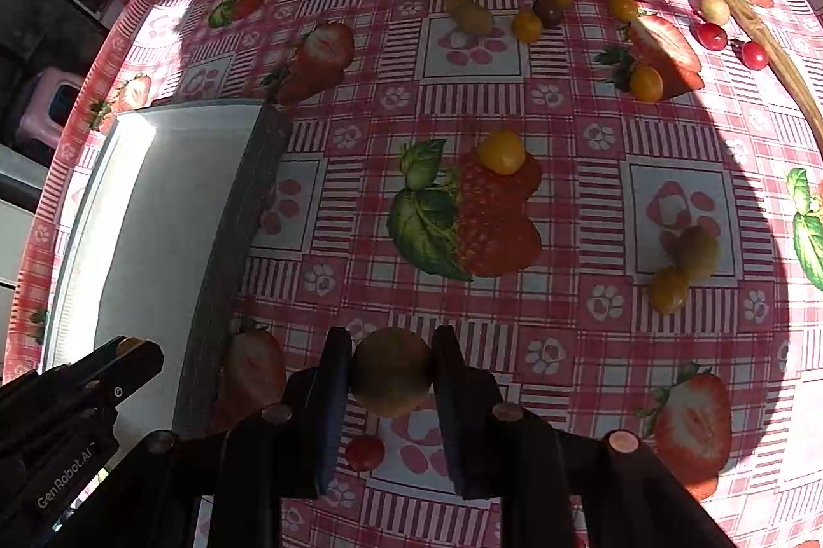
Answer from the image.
Work out which of the small fruit near (502,152) and the brownish-green fruit near (389,370) is closer to the camera. Reply in plain English.
Answer:
The brownish-green fruit is closer to the camera.
Looking at the small fruit near (502,152), how wide is it? Measure in meters. Reply in plain English.
Answer:
Roughly 0.023 m.
